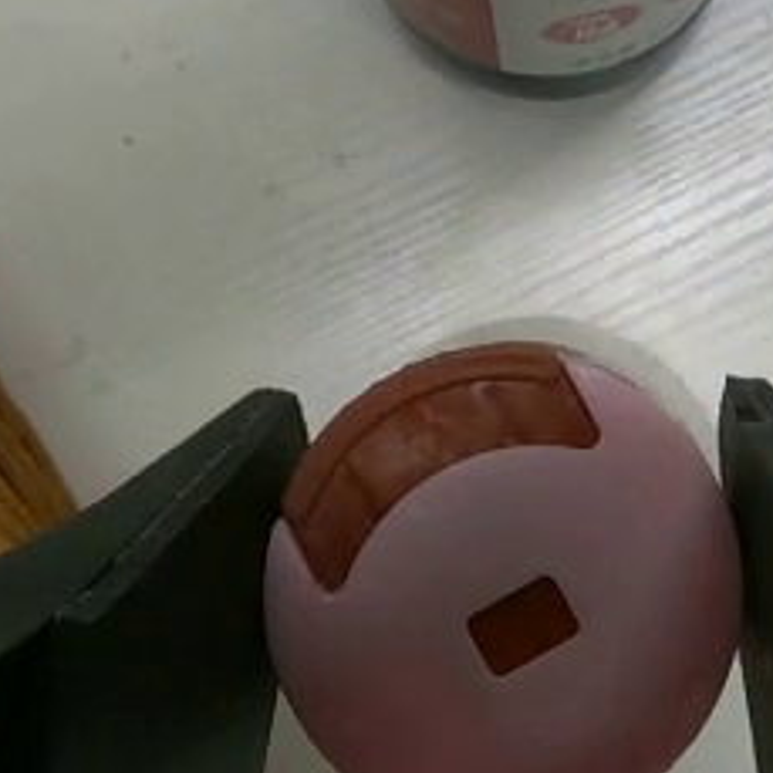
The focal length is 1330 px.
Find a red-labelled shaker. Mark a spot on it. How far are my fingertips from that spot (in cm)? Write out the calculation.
Where the fingertips would meet: at (511, 417), depth ≈ 14.9 cm
Red-labelled shaker: at (501, 562), depth ≈ 11.6 cm
Forward = object depth - fingertip depth = 11.6 - 14.9 = -3.3 cm
Right of the fingertips ≈ 0.0 cm
Down from the fingertips ≈ 0.8 cm
Distance = √(forward² + right² + down²) = √((-3.3)² + 0.0² + 0.8²) = 3.4 cm
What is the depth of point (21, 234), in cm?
24.1
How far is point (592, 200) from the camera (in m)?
0.24
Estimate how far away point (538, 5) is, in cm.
17.9
